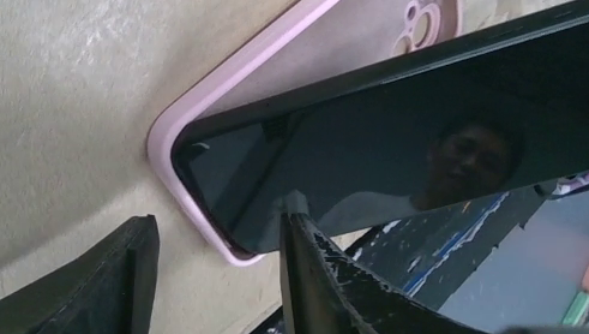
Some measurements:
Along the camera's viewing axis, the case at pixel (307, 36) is 183 millimetres out.
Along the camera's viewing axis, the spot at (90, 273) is 93 millimetres out.
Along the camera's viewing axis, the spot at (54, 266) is 149 millimetres out.
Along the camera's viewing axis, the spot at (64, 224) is 146 millimetres out.
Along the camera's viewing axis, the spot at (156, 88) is 151 millimetres out.
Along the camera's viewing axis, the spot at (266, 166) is 162 millimetres out.
